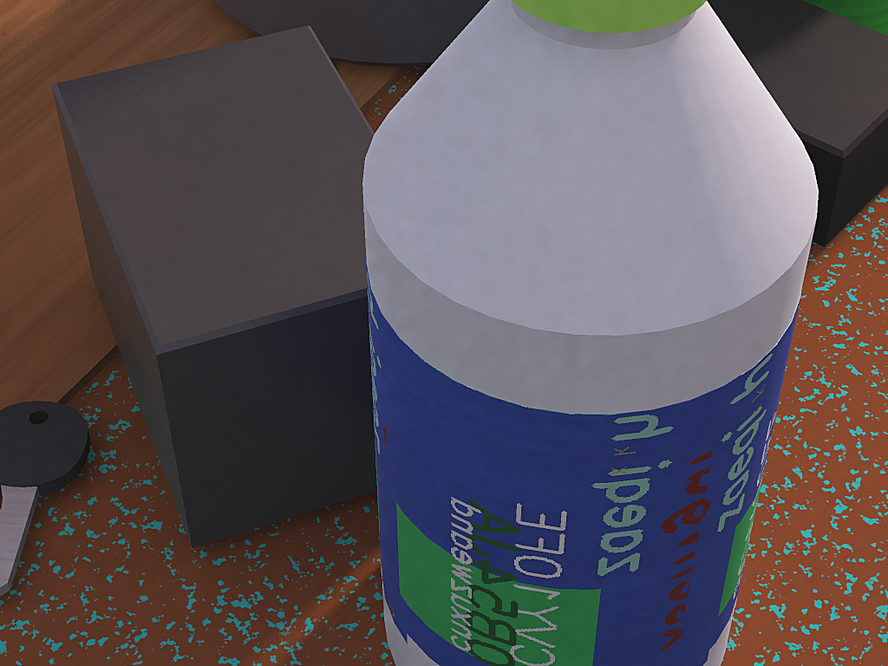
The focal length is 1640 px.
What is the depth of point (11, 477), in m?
0.34
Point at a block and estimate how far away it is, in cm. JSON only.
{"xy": [234, 270], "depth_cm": 30.5}
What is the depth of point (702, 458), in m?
0.25
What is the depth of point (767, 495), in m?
0.35
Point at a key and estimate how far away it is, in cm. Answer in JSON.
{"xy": [34, 468], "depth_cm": 34.3}
